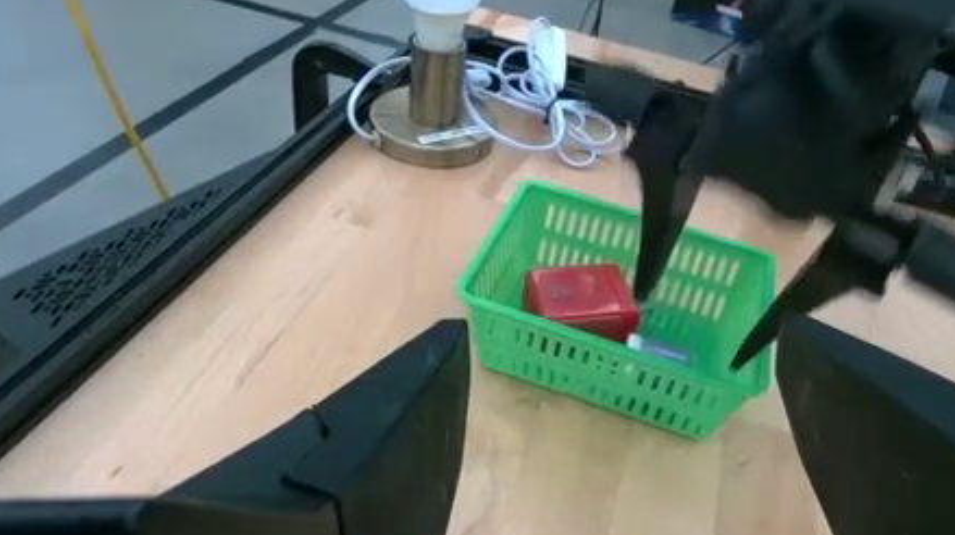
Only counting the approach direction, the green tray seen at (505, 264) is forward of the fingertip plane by 10.4 in.
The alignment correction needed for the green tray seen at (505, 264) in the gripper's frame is 1.5 in to the left and 4.1 in down.
